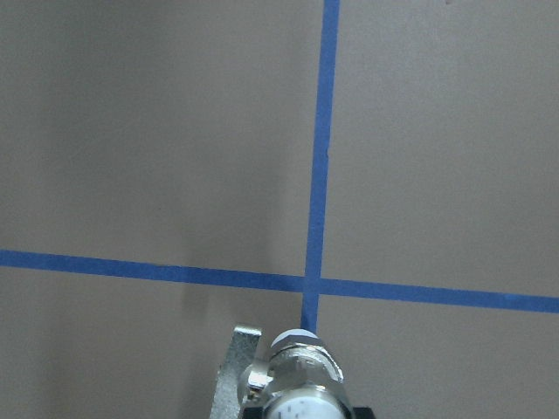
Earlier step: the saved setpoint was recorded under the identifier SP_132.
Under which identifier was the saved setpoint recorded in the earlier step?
The saved setpoint was recorded under the identifier SP_132.

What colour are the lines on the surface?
The lines are blue.

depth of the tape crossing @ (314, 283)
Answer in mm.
253

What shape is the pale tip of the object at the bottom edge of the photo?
Rounded, like a dome

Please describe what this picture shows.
The picture shows a plain surface marked with two crossing lines, with part of a metallic device visible at the bottom edge.

